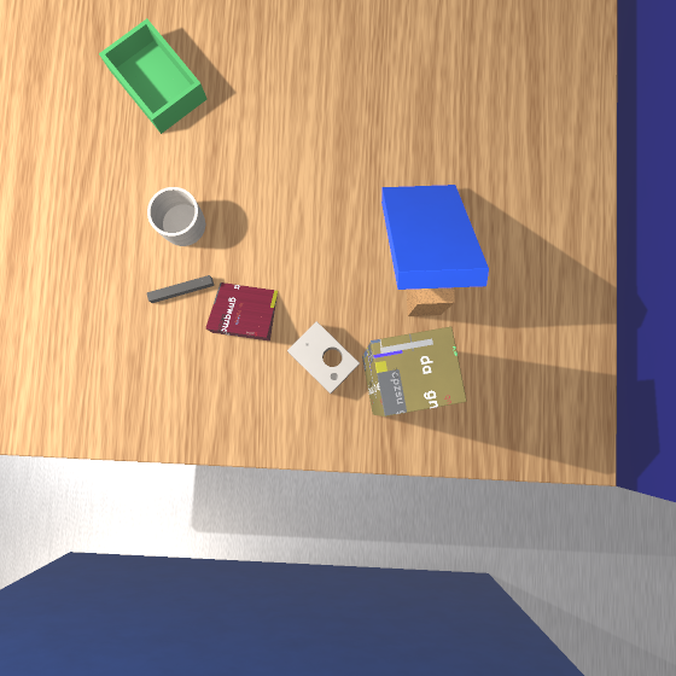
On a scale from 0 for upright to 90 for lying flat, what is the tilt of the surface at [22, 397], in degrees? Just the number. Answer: 90
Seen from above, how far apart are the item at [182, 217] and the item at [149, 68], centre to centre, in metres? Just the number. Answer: 0.24
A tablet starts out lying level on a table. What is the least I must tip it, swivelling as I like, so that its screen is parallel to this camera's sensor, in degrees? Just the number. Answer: 6
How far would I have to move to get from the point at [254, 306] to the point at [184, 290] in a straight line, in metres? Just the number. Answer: 0.11
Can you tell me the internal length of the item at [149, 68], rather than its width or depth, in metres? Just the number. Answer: 0.13
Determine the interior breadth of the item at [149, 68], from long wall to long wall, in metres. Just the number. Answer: 0.08
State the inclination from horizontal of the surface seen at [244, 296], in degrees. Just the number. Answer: 32
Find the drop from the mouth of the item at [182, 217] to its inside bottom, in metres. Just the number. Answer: 0.06
